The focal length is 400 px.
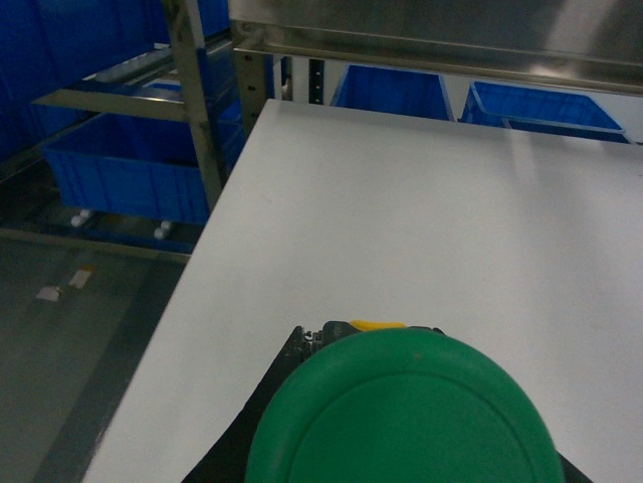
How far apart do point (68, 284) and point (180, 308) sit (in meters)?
1.154

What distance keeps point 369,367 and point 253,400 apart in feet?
0.086

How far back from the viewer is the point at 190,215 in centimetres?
106.2

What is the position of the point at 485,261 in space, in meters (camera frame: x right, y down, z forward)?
(0.150, 0.010, 0.384)

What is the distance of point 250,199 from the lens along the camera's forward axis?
421mm

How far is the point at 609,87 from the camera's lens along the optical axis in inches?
17.80

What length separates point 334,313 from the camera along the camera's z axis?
33.6 centimetres

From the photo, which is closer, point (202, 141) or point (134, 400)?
point (134, 400)

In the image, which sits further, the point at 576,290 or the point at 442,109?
the point at 442,109

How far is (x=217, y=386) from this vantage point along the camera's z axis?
289 mm

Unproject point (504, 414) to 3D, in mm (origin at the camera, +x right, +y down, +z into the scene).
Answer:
(29, 27, 66)

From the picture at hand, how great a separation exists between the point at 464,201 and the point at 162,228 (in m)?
0.851

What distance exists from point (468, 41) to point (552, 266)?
0.256 m

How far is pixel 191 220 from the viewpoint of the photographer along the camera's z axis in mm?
1073

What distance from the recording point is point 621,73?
1.441 feet

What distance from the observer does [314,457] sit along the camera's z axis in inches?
2.58

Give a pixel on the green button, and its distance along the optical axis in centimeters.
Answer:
[402, 413], 6.7 centimeters

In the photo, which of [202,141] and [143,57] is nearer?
[202,141]
